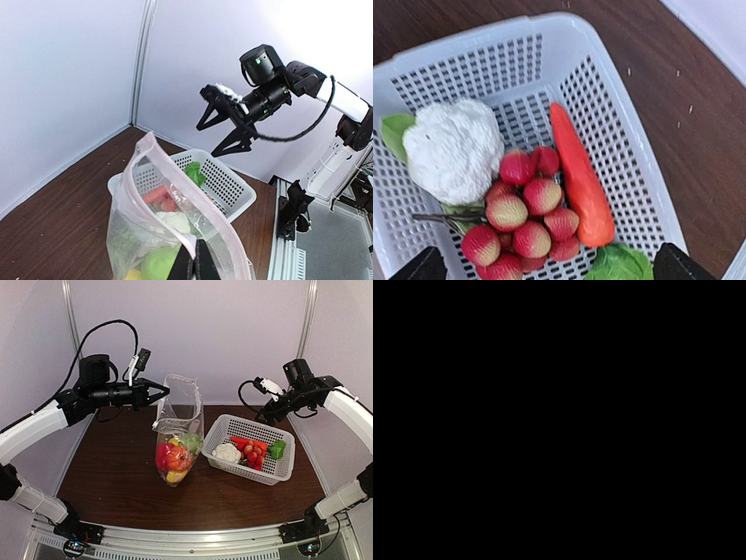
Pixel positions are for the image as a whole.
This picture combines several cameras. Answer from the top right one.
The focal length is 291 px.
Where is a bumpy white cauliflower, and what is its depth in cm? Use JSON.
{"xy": [453, 150], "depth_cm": 26.0}
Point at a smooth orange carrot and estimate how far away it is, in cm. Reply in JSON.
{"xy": [579, 175], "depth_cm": 31.3}
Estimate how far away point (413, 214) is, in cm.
25.3
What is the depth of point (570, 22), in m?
0.289
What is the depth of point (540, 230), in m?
0.257
